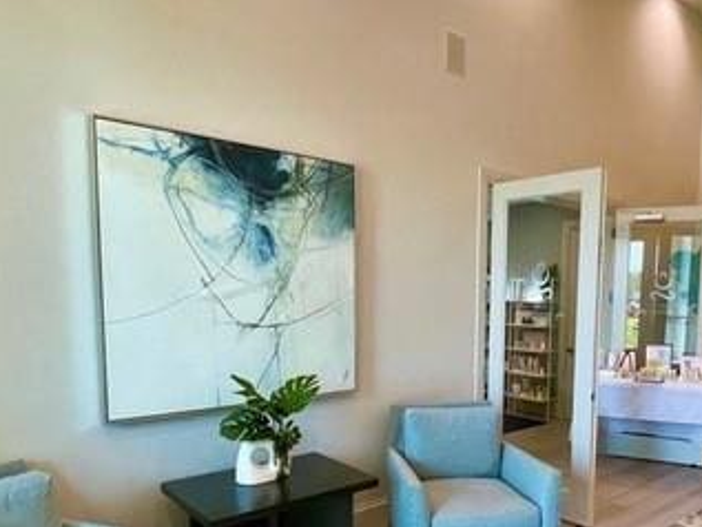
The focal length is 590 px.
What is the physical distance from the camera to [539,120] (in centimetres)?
456

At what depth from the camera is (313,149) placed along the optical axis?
3.37m

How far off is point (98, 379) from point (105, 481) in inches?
17.9

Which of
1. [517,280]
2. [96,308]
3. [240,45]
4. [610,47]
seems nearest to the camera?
[96,308]

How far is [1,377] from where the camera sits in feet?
8.26

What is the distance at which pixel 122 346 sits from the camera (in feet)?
8.92

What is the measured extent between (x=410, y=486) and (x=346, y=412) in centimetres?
80

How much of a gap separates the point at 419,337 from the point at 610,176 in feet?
8.85

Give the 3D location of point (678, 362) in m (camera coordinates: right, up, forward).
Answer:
(2.90, -0.87, 4.77)

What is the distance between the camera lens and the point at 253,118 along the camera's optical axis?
126 inches

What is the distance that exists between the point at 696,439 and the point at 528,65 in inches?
130

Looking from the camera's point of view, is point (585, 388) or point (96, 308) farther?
point (585, 388)

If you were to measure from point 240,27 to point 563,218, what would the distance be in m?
2.12

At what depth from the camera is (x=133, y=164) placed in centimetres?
280

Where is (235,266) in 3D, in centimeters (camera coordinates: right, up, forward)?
(-52, -4, 300)

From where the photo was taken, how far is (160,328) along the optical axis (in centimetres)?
280

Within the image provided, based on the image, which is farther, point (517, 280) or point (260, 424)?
point (517, 280)

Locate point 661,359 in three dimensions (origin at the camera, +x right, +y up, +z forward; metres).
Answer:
(2.72, -0.84, 4.74)

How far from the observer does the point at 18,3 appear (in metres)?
2.68

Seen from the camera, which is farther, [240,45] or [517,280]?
[517,280]

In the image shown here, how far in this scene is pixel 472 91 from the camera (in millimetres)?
4121

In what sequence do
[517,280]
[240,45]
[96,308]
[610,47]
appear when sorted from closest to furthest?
[96,308] → [240,45] → [517,280] → [610,47]

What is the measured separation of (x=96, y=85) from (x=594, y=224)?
251 centimetres
